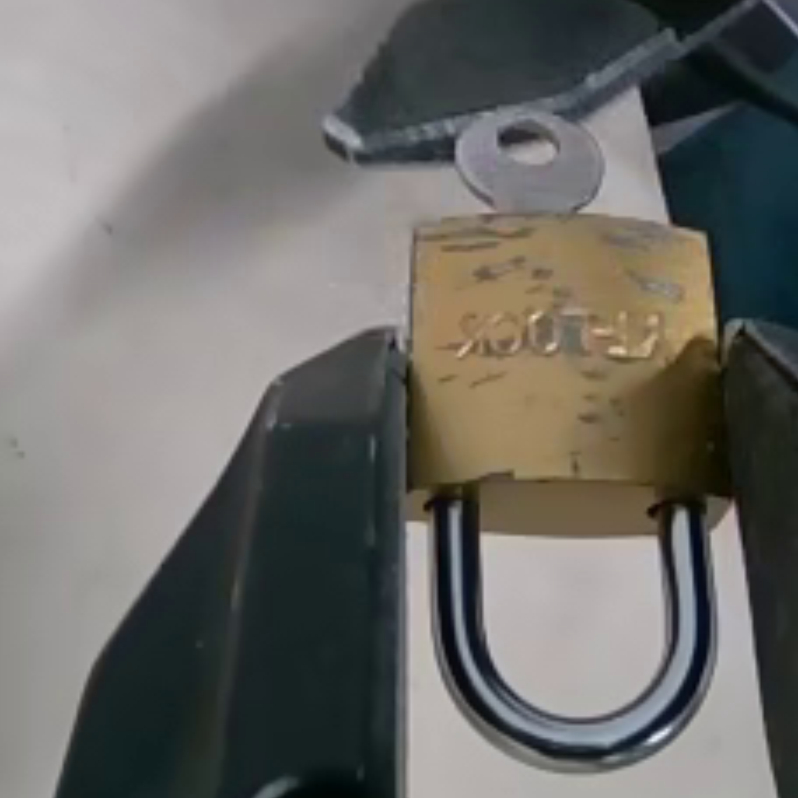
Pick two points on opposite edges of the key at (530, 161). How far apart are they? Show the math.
True span ≈ 1.3 cm
Edge pixels: (453, 161), (603, 161)
Span in pixels = 603 − 453 = 150 px
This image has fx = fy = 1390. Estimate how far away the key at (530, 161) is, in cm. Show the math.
Distance from the camera = focal length × true span ÷ span in pixels = 1390 × 1.3 ÷ 150 = 12.0 cm
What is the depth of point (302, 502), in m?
0.077
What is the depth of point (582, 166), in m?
0.123
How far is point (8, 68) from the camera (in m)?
0.181
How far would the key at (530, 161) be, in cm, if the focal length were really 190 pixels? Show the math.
Distance from the camera = focal length × true span ÷ span in pixels = 190 × 1.3 ÷ 150 = 1.6 cm
